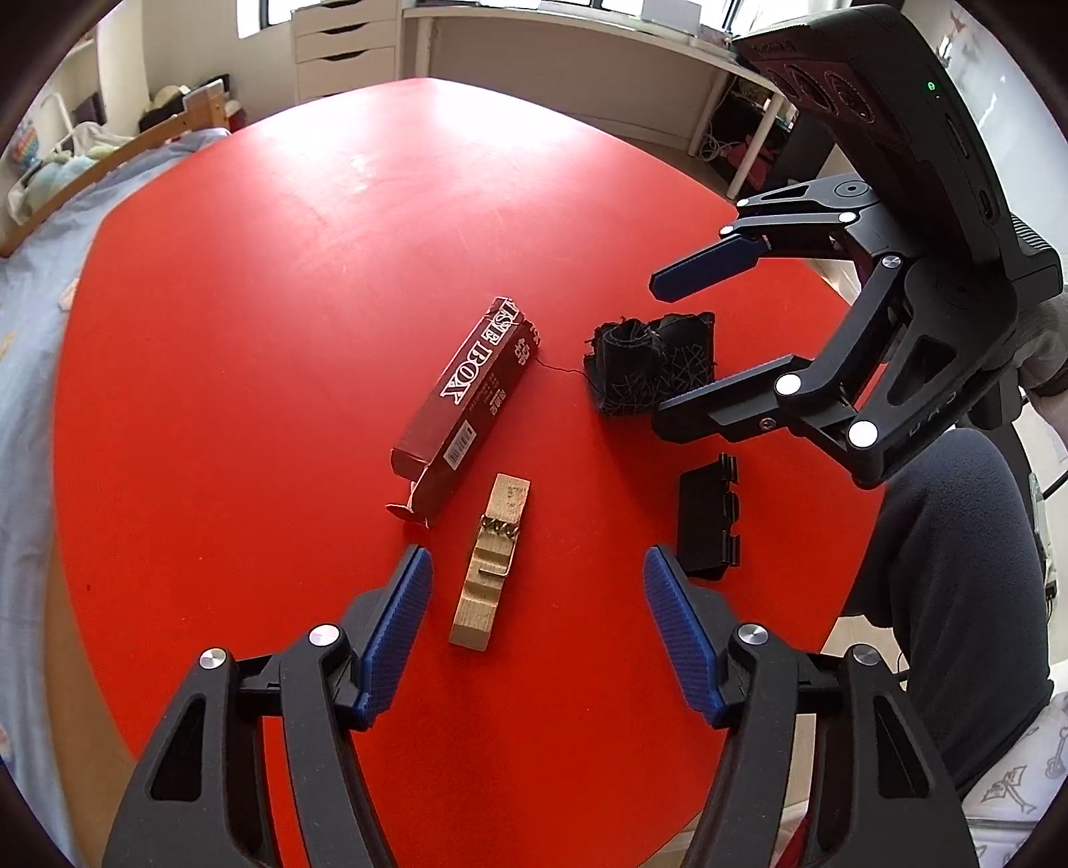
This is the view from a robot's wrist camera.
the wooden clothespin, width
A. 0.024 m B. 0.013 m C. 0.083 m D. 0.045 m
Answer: B
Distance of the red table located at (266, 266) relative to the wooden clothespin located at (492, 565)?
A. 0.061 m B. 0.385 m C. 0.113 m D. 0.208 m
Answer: D
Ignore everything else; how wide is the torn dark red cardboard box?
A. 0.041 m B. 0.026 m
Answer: B
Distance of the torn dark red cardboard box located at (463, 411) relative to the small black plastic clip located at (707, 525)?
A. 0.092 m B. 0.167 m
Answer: A
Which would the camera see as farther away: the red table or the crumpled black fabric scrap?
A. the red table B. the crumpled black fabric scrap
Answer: A
